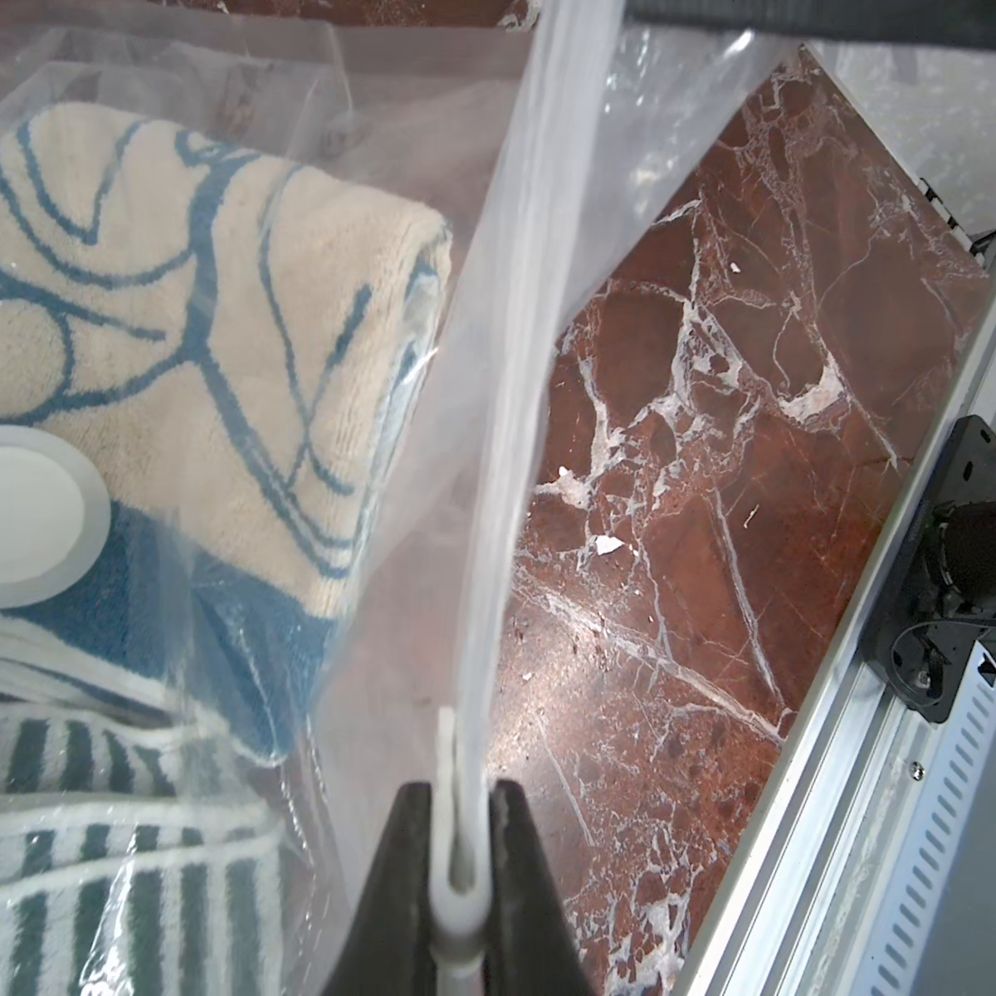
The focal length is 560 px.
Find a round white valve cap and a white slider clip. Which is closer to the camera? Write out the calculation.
Round white valve cap: pixel (0, 517), depth ~ 16.9 cm
White slider clip: pixel (456, 871), depth ~ 7.5 cm
Compare the depths: 7.5 < 16.9
Answer: white slider clip
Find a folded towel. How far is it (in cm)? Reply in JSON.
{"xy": [151, 328], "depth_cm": 19.1}
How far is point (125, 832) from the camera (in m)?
0.18
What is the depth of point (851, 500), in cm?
35.8
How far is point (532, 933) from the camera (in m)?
0.06
